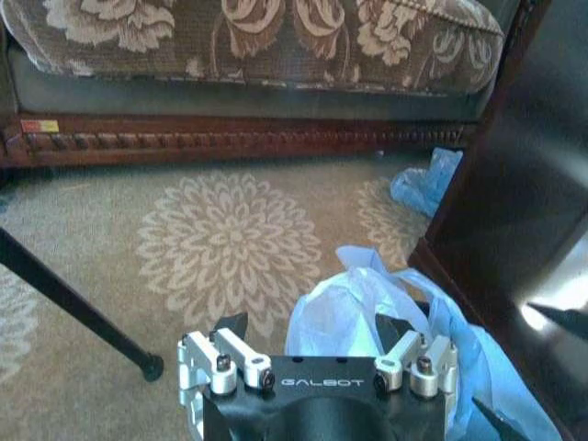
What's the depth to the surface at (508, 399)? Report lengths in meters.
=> 0.309 m
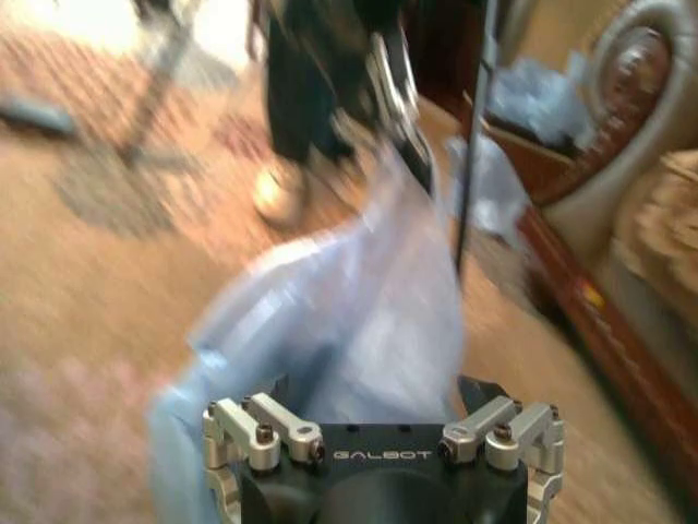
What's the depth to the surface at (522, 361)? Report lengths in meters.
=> 0.835 m
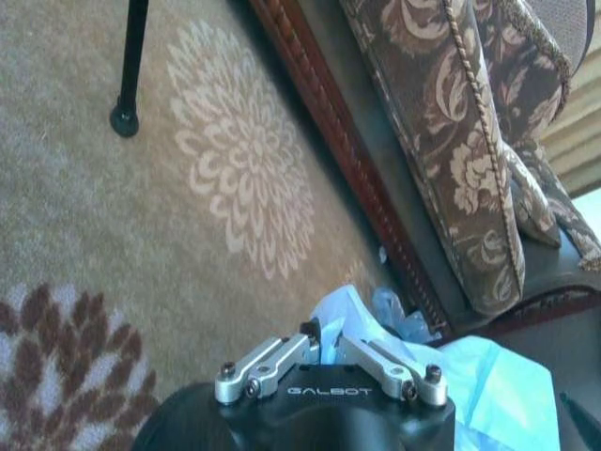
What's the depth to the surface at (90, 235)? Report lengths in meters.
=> 0.343 m
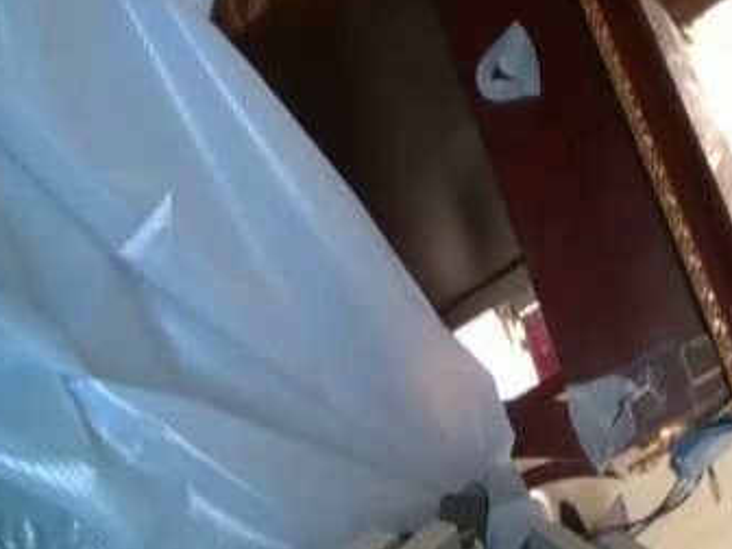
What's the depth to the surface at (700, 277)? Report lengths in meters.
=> 0.582 m
